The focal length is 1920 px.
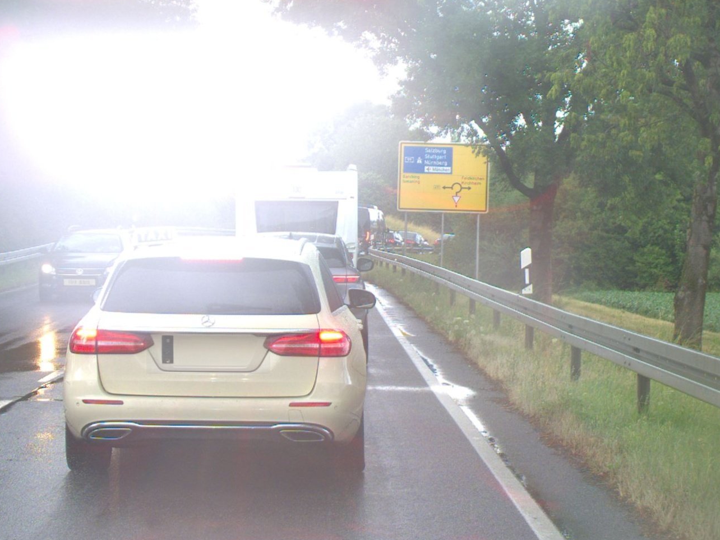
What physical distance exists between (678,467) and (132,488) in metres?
3.27

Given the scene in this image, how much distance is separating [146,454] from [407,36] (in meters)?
33.3

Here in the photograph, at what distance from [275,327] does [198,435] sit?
0.74 m

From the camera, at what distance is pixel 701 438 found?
13796 mm

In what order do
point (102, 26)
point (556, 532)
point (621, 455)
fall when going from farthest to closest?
point (102, 26), point (621, 455), point (556, 532)

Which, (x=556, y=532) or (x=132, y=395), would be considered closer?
(x=556, y=532)

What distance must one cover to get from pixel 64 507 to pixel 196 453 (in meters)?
0.79

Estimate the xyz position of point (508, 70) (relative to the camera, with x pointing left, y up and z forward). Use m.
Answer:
(-3.36, 4.49, 43.64)

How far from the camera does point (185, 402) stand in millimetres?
10819

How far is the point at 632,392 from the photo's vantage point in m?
17.4

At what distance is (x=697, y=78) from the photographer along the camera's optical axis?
31.9 m

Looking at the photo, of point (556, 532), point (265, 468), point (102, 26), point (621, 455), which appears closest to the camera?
point (556, 532)

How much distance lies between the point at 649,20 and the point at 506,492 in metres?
18.2

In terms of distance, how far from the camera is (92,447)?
1088cm

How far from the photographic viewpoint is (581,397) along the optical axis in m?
16.3

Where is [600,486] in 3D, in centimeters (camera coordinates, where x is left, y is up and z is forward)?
(-146, -131, 1171)

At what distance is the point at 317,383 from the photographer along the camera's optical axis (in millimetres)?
10843

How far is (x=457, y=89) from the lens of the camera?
142 feet

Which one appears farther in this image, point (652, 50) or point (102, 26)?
point (102, 26)

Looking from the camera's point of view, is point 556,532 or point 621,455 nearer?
point 556,532

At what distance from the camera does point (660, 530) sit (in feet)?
32.6

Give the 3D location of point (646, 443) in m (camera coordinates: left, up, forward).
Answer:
(-1.93, -1.16, 12.99)

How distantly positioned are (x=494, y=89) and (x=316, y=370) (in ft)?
108
